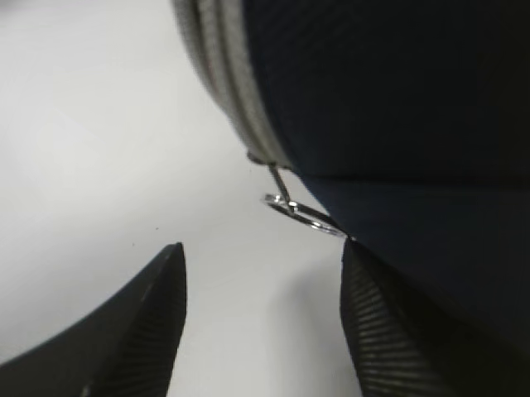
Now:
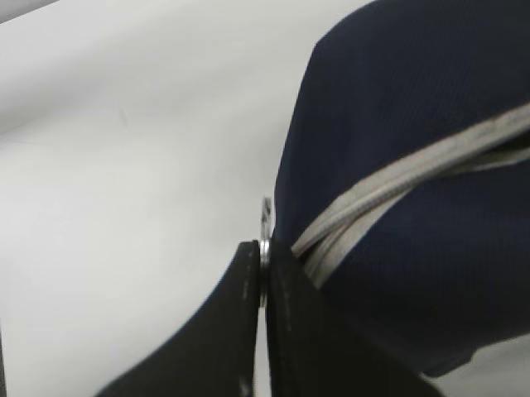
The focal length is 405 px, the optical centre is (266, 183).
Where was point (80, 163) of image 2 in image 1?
[87, 16]
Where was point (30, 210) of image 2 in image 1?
[30, 74]
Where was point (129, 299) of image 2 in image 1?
[139, 159]
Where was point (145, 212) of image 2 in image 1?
[160, 57]
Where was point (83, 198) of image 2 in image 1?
[88, 53]
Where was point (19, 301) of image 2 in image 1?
[13, 172]
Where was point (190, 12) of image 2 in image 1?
out of view
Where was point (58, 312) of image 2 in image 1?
[55, 180]
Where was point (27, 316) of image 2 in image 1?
[21, 188]
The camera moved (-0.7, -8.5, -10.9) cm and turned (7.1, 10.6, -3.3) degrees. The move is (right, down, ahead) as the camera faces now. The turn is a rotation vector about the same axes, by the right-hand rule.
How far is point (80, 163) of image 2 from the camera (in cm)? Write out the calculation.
In image 1: (87, 16)
Lens distortion: small
With the camera's turn undone = (87, 16) rotated by (-7.1, -10.6, 3.3) degrees = (9, 46)
Parallax in y = 46 - 163 = -117 px
Pixels from centre = 46 - 183 = -137 px
Depth = (focal length * move down - pixels from centre * move ahead) / parallax = (405 * (-8.5) - (-137) * (-10.9)) / (-117) = (-3442.5 - 1493.3) / (-117) = -4935.8 / (-117) = 42.2 cm
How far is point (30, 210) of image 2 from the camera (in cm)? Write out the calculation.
In image 1: (30, 74)
Lens distortion: small
With the camera's turn undone = (30, 74) rotated by (-7.1, -10.6, 3.3) degrees = (-68, 98)
Parallax in y = 98 - 210 = -112 px
Pixels from centre = 98 - 183 = -85 px
Depth = (focal length * move down - pixels from centre * move ahead) / parallax = (405 * (-8.5) - (-85) * (-10.9)) / (-112) = (-3442.5 - 926.5) / (-112) = -4369 / (-112) = 39.0 cm
